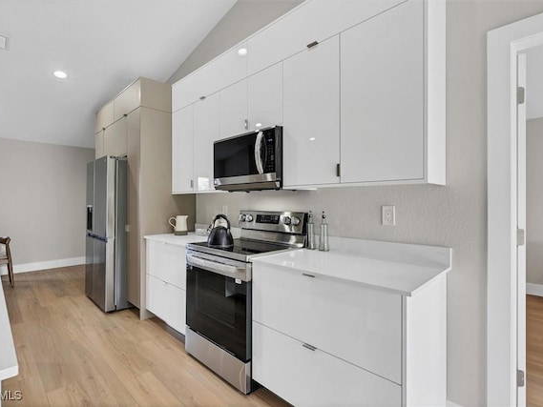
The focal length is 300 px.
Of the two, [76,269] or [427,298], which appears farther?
[76,269]

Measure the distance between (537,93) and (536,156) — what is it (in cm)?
108

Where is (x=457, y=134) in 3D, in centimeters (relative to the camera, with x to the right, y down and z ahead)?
(102, -38, 167)

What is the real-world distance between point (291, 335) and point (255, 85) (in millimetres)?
1771

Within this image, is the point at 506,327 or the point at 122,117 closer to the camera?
the point at 506,327

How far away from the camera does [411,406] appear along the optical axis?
1266 millimetres

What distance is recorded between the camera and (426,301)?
140 centimetres

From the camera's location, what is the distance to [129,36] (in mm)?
3156

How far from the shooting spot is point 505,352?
1.52 meters

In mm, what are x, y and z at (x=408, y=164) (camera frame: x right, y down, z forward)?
(680, -195, 1498)

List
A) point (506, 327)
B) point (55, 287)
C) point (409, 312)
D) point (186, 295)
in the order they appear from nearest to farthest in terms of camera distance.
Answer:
1. point (409, 312)
2. point (506, 327)
3. point (186, 295)
4. point (55, 287)

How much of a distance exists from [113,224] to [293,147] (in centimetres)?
238

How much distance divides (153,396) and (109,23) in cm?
335

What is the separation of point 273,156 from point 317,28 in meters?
0.84

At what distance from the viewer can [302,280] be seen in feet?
5.17

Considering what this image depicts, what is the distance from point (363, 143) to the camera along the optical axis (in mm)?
1658

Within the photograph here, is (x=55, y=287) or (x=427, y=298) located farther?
(x=55, y=287)

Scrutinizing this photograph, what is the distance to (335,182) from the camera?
1.80 meters

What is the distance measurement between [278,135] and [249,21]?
5.26ft

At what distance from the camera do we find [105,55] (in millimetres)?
3341

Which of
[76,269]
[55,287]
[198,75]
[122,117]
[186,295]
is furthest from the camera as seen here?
[76,269]

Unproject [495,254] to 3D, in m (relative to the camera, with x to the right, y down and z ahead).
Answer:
(1.13, 0.26, 1.54)

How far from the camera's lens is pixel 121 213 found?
132 inches
